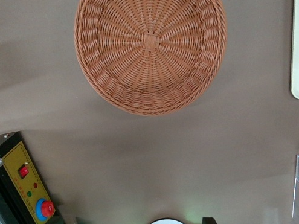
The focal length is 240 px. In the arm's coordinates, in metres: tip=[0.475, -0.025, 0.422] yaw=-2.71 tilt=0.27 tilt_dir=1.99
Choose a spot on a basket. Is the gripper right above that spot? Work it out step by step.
Basket: pixel (150, 49)
Spot straight below the gripper: (145, 93)
Offset right in the image ≈ 0.012 m
Offset up in the image ≈ 0.093 m
Image right, in the arm's axes = (cos(yaw), sin(yaw)) = (cos(-2.71), sin(-2.71)) = (-0.908, -0.418)
Image up, in the arm's axes = (-sin(yaw), cos(yaw)) = (0.418, -0.908)
Move = offset right * image right + offset up * image up = 0.012 * (-0.908, -0.418) + 0.093 * (0.418, -0.908) = (0.028, -0.089) m
New position = tip + move = (0.475, -0.025) + (0.028, -0.089) = (0.503, -0.114) m
Distance to move = sqrt(0.028^2 + (-0.089)^2) = 0.093 m
Lined up (within 0.02 m)? 0.093 >= 0.02, so no
